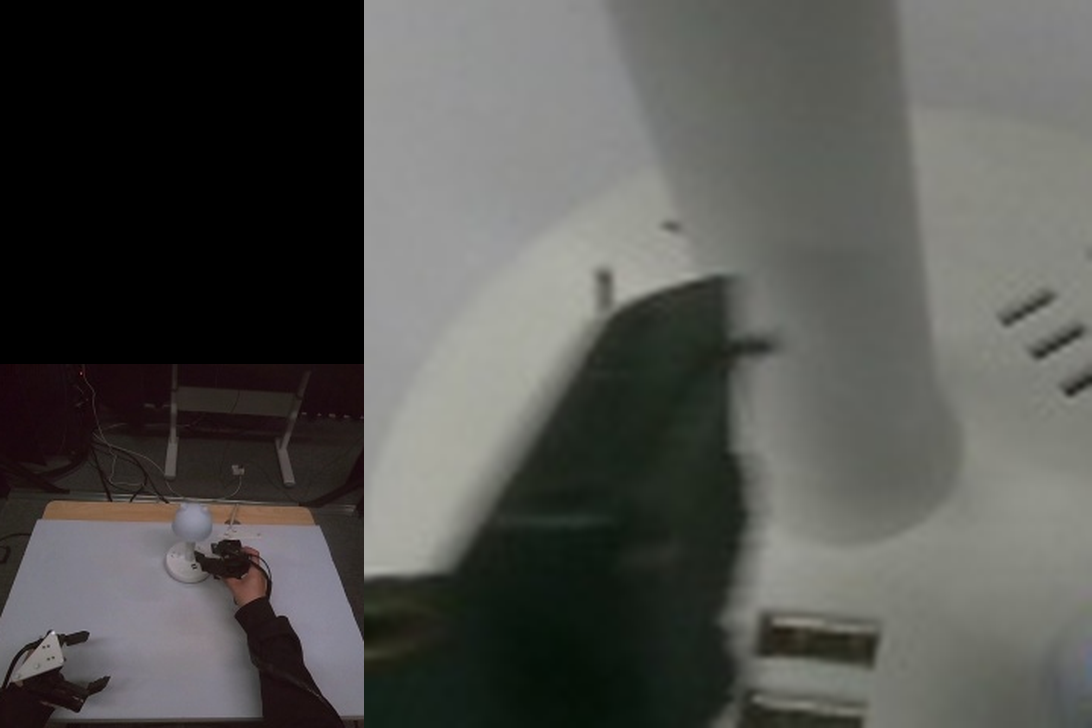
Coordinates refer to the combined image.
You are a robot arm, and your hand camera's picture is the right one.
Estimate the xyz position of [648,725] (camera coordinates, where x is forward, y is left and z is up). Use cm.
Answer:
(7.6, 0.4, -1.9)

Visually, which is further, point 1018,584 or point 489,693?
point 1018,584

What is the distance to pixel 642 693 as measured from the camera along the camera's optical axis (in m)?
0.075

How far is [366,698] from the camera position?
66mm

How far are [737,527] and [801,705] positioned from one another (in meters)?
0.053

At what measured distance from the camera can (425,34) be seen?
0.270 meters

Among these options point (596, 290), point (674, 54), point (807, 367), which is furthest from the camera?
point (596, 290)

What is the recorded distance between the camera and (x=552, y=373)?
172 mm

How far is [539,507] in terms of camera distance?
0.248 ft

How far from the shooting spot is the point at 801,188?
0.370 feet

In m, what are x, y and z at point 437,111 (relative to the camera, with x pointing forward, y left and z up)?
(0.255, 0.051, 0.045)

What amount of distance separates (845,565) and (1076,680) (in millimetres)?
27

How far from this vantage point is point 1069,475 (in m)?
0.148

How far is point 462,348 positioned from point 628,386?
0.305 ft

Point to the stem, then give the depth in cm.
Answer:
(743,34), 10.1 cm

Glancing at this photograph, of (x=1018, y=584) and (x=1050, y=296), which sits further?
(x=1050, y=296)

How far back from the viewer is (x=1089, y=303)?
16.2cm
